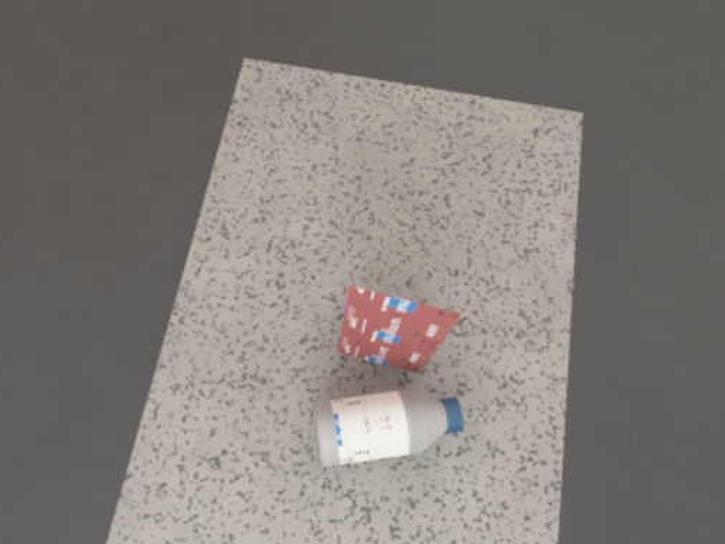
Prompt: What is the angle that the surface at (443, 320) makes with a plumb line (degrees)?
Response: 0

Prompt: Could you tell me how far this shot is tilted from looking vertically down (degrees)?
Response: 22

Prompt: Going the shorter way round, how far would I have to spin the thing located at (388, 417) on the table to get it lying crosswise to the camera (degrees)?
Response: 10

